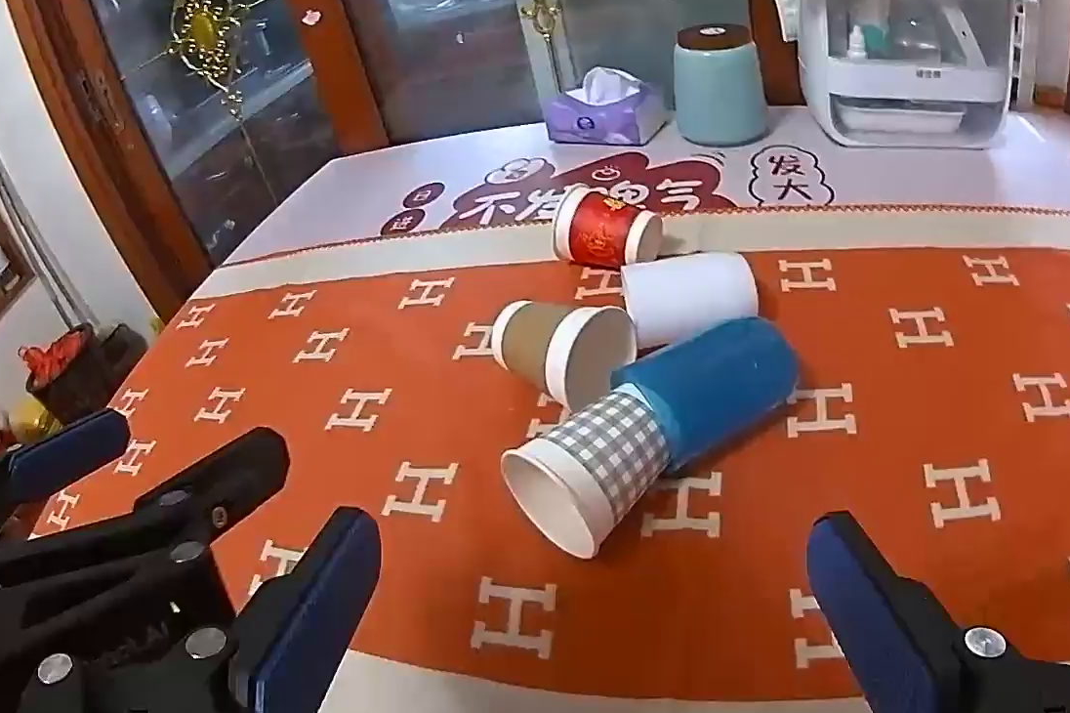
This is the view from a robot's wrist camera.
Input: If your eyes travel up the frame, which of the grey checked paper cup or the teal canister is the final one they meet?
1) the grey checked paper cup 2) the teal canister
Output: 2
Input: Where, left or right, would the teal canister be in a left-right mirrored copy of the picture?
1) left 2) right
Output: 1
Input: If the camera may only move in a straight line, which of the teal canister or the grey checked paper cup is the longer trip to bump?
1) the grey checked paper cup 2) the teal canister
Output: 2
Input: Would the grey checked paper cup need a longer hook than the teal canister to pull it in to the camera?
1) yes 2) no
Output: 2
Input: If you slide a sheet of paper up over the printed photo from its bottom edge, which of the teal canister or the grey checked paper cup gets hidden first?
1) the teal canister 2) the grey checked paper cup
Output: 2
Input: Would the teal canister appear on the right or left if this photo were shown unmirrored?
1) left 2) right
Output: 2
